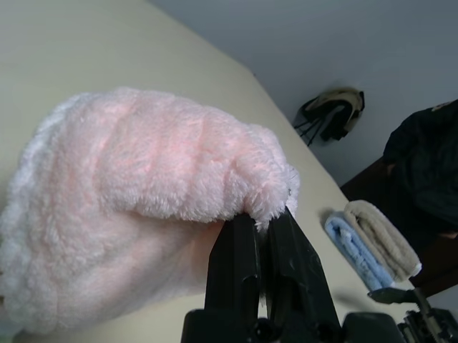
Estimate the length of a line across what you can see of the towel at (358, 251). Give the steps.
Real size ≈ 4.4 cm
Endpoints: (347, 260), (366, 247)
Apparent size = √((366 − 347)² + (260 − 247)²) = 23 px
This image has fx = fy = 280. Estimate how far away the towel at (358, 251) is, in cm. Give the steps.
Depth = focal length × real size ÷ apparent size = 280 × 4.4 ÷ 23 = 53.6 cm
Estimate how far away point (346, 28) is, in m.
1.476
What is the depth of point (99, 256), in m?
0.099
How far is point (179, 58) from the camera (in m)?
0.672
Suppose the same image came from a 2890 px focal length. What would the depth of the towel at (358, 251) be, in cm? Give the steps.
Depth = focal length × real size ÷ apparent size = 2890 × 4.4 ÷ 23 = 552.9 cm
